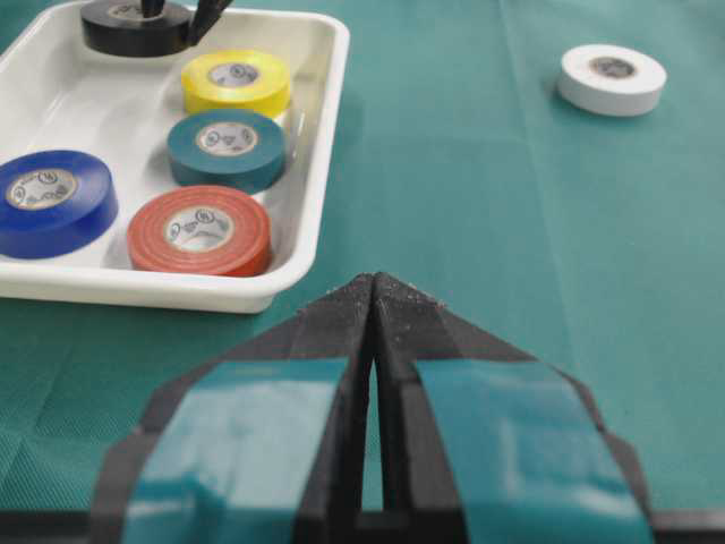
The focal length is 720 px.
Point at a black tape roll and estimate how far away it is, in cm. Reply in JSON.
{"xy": [117, 28], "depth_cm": 42.8}
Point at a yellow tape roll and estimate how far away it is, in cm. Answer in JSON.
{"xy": [250, 79], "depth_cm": 46.2}
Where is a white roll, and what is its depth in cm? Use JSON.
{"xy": [607, 79], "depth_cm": 49.6}
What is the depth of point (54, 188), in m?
0.367
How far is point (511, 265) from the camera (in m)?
0.374
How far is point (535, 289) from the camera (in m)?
0.361
